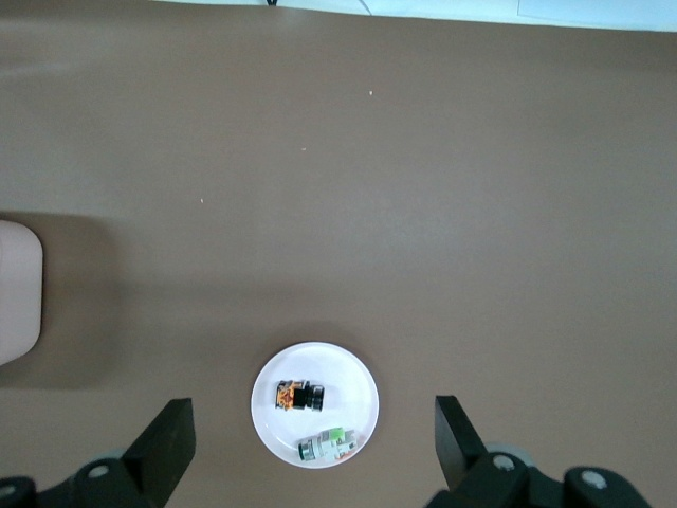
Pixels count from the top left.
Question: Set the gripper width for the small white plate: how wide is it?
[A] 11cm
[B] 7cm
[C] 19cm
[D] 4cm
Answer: [C] 19cm

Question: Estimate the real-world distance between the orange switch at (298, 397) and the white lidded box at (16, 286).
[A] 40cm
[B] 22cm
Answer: [A] 40cm

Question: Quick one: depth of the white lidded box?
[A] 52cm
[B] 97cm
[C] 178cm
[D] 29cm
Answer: [A] 52cm

